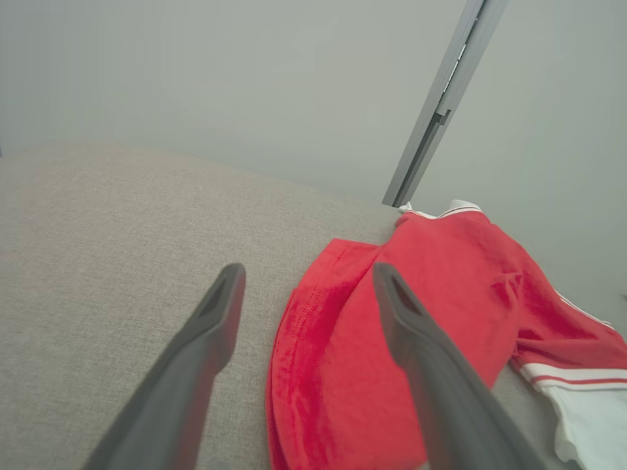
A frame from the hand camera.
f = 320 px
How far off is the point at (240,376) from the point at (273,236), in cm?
15.3 cm
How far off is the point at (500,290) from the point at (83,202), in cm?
38.6 cm
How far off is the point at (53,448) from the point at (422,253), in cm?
28.8 cm
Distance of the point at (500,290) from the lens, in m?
0.278 m
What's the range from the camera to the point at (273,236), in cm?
31.7 cm
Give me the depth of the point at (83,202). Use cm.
29.2 cm
